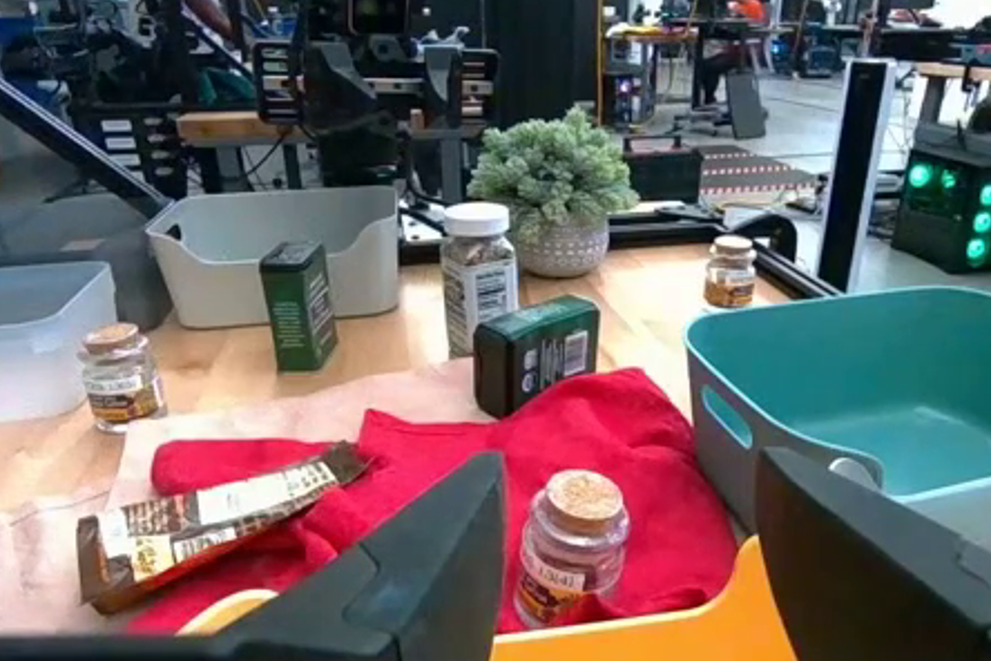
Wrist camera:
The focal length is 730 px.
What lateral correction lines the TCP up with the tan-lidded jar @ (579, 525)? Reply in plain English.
Measured left/right from the fingertips, the tan-lidded jar @ (579, 525) sits 0.2 cm left.
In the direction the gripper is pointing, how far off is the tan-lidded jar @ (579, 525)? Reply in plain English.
Looking down the gripper's axis, the fingertips are behind the tan-lidded jar @ (579, 525) by 14.0 cm.
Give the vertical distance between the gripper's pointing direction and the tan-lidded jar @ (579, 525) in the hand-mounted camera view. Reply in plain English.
Viewed through the wrist-mounted camera, the tan-lidded jar @ (579, 525) is displaced vertically from the gripper's boresight by 9.7 cm down.
